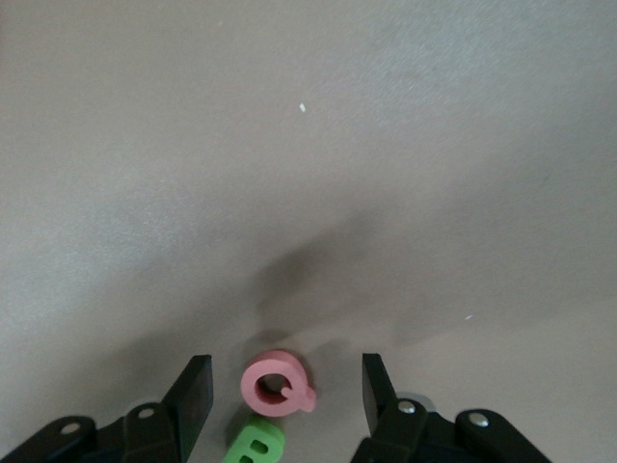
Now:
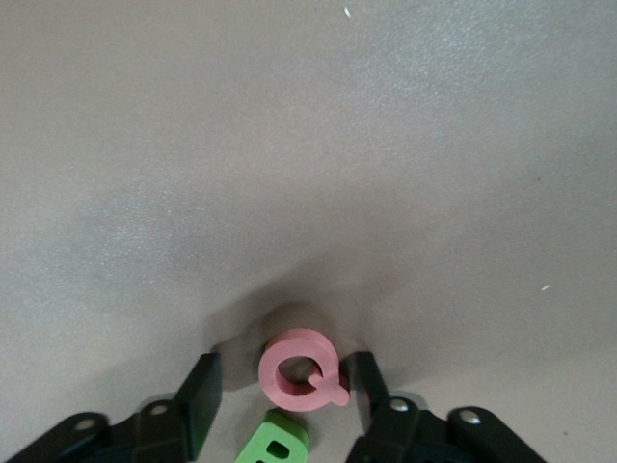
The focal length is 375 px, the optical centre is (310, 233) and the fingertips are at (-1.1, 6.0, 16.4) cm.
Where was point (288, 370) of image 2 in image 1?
[265, 383]
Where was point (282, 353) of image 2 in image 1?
[261, 370]
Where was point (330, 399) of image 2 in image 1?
[298, 407]
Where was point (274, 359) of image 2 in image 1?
[254, 374]
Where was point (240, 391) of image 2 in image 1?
[227, 399]
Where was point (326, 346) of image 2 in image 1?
[295, 366]
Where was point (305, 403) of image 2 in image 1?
[279, 410]
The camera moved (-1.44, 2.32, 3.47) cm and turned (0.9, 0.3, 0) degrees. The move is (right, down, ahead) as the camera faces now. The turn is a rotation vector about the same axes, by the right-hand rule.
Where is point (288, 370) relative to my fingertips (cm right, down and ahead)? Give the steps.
Same point in image 1: (265, 383)
Lens distortion: small
Corrected for the turn = (265, 383) rotated by (-0.9, -0.3, 0) degrees = (263, 390)
Shift in x = 263 - 288 = -25 px
Pixels from centre = 263 - 310 = -47 px
Depth = (focal length * move right - pixels from centre * move ahead) / shift = (375 * (-1.44) - (-47) * 3.47) / (-25) = (-540 - (-163.09)) / (-25) = -376.91 / (-25) = 15.1 cm
Right of the camera = (x - centre x) * depth / focal length = (288 - 310) * 15.1 / 375 = -0.9 cm
Down from the camera = (y - centre y) * depth / focal length = (370 - 233) * 15.1 / 375 = 5.5 cm
From the fingertips = (right, down, depth) - fingertips = (-0.9, 5.5, 15.1) - (-1.1, 6.0, 16.4) = (0.2, -0.5, -1.3) cm
If I closed now, would that point be between the fingertips? yes
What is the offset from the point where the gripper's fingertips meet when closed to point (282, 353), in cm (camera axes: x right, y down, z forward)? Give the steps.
Same point in image 1: (261, 370)
Lens distortion: small
Corrected for the turn = (261, 370) rotated by (-0.9, -0.3, 0) degrees = (259, 377)
Shift in y = 377 - 353 = 24 px
Pixels from centre = 377 - 233 = 144 px
Depth = (focal length * move down - pixels from centre * move ahead) / shift = (375 * 2.32 - 144 * 3.47) / 24 = (870 - 499.68) / 24 = 370.32 / 24 = 15.4 cm
Right of the camera = (x - centre x) * depth / focal length = (282 - 310) * 15.4 / 375 = -1.1 cm
Down from the camera = (y - centre y) * depth / focal length = (353 - 233) * 15.4 / 375 = 4.9 cm
From the fingertips = (right, down, depth) - fingertips = (-1.1, 4.9, 15.4) - (-1.1, 6.0, 16.4) = (0.0, -1.1, -1.0) cm
If I closed now, would that point be between the fingertips? maybe
